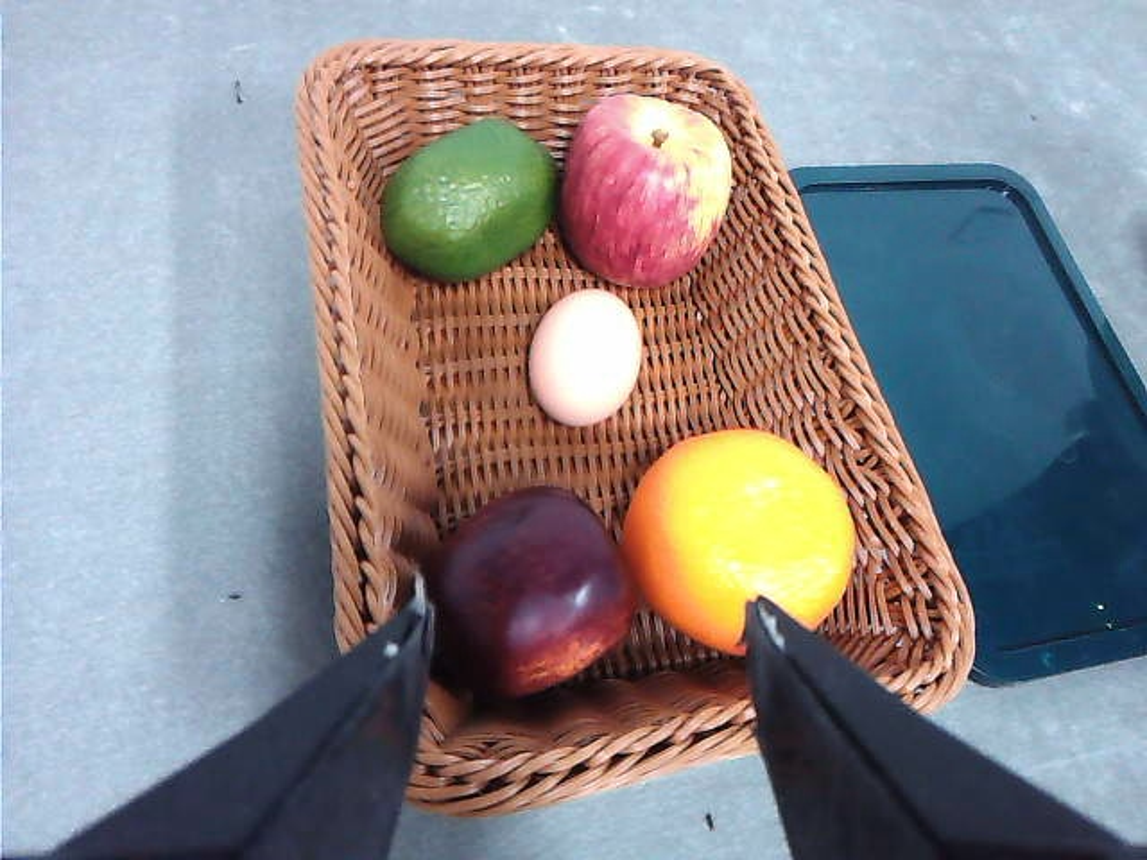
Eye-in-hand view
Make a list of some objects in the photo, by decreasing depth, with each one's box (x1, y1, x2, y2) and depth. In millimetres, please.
1. dark blue tray: [792, 165, 1147, 684], 395 mm
2. brown wicker basket: [298, 41, 973, 813], 321 mm
3. red apple: [561, 95, 731, 287], 315 mm
4. green avocado: [382, 118, 557, 281], 314 mm
5. egg: [529, 288, 642, 426], 306 mm
6. orange fruit: [622, 430, 855, 654], 259 mm
7. red apple: [427, 487, 636, 697], 236 mm

